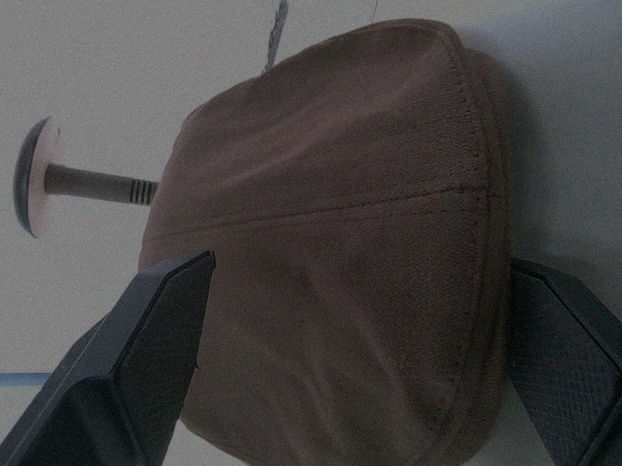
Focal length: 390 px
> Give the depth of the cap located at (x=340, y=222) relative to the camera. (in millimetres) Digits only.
103
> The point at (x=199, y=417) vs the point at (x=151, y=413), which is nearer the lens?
point at (x=151, y=413)
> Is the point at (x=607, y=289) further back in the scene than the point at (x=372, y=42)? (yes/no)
No
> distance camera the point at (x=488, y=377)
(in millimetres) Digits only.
81
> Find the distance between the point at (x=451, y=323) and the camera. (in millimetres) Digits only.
79
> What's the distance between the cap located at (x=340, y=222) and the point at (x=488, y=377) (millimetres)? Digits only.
50
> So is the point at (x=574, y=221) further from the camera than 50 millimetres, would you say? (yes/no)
Yes
